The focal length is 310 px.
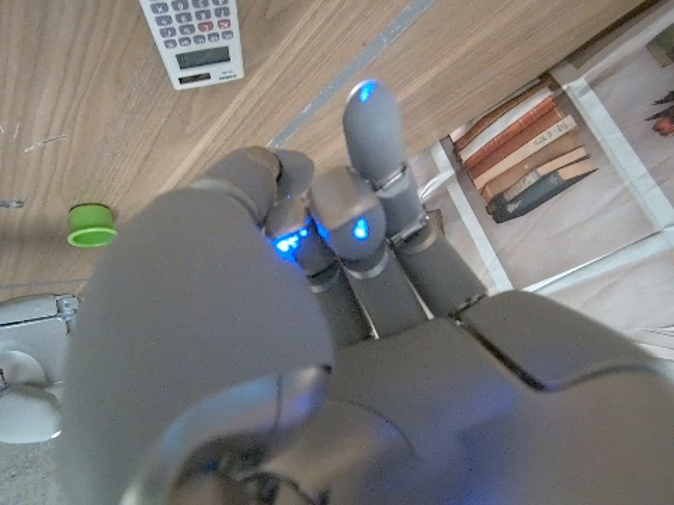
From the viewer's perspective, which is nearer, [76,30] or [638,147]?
[76,30]

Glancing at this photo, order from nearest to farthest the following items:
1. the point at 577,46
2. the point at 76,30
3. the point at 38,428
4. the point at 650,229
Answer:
the point at 76,30
the point at 38,428
the point at 650,229
the point at 577,46

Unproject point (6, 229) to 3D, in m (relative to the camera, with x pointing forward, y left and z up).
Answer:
(0.330, 0.379, 0.024)

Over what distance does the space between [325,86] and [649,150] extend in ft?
1.185

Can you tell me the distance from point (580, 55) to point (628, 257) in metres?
0.232

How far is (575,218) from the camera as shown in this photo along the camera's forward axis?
0.417m

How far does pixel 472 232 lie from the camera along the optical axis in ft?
1.617

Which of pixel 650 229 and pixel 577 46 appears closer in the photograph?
pixel 650 229

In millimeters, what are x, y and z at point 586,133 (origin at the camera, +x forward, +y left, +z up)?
(404, -297, 130)

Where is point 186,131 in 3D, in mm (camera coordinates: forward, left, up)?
(297, 148, 109)

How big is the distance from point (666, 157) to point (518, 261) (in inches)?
6.71

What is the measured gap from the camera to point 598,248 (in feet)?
1.327

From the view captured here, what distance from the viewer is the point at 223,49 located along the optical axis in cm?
23.2

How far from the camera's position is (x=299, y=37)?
0.251 metres

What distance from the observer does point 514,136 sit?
0.451 m

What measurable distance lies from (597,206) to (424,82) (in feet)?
0.823

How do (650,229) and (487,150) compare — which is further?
(487,150)

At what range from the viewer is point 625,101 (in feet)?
1.254

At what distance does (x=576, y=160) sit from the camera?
1.350 feet

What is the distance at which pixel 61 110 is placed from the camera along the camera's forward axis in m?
0.227

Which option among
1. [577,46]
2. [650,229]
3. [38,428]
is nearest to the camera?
[38,428]

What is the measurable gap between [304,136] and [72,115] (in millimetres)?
224

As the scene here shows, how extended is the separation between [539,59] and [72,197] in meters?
0.565
